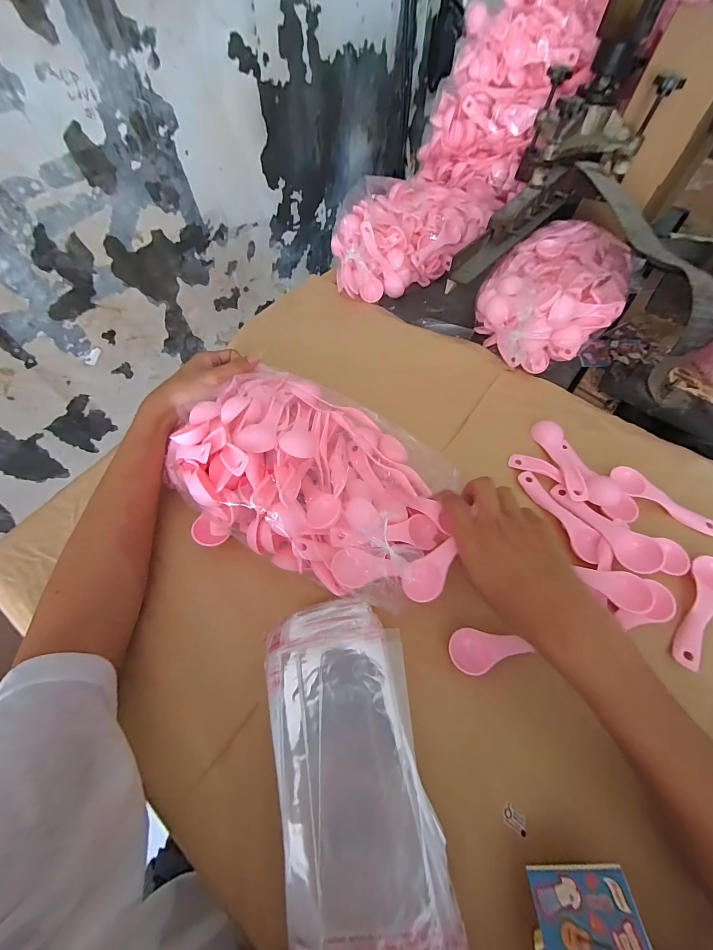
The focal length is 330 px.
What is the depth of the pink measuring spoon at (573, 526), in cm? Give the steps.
Edge pixels: (517, 475), (599, 558)
Physical span parallel to the image plane ≈ 12.2 cm
Span in pixels = √((599 - 517)² + (558 - 475)²) = 117 px
Depth = focal length · physical span / span in pixels = 330 · 12.2 / 117 = 34.4 cm
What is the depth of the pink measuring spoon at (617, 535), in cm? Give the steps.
Edge pixels: (552, 497), (664, 557)
Physical span parallel to the image plane ≈ 12.8 cm
Span in pixels = √((664 - 552)² + (557 - 497)²) = 127 px
Depth = focal length · physical span / span in pixels = 330 · 12.8 / 127 = 33.3 cm
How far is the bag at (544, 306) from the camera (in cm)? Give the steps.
Edge pixels: (487, 347), (613, 235)
Physical span parallel to the image plane ≈ 24.7 cm
Span in pixels = √((613 - 487)² + (347 - 235)²) = 169 px
Depth = focal length · physical span / span in pixels = 330 · 24.7 / 169 = 48.2 cm
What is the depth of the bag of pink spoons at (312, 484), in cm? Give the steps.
Edge pixels: (169, 438), (455, 547)
Physical span parallel to the image plane ≈ 30.4 cm
Span in pixels = √((455 - 169)² + (547 - 438)²) = 306 px
Depth = focal length · physical span / span in pixels = 330 · 30.4 / 306 = 32.8 cm
